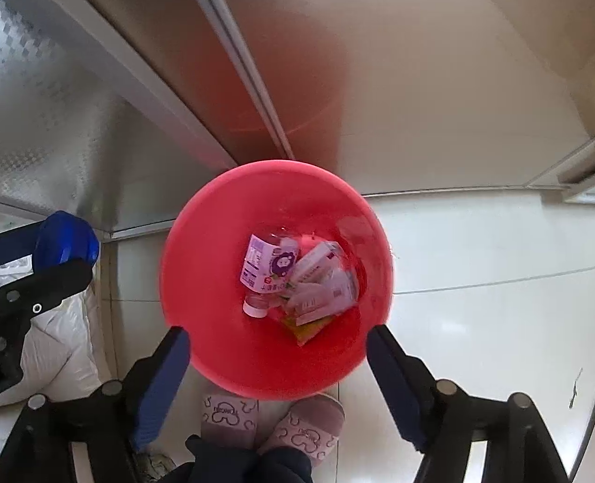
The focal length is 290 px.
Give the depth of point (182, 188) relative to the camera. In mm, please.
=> 304 millimetres.
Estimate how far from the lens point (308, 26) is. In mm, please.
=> 111 millimetres.
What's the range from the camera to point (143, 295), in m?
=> 0.469 metres.
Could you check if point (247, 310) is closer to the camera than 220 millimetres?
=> No.
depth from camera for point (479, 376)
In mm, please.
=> 383 millimetres.
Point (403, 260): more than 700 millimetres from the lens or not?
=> No.
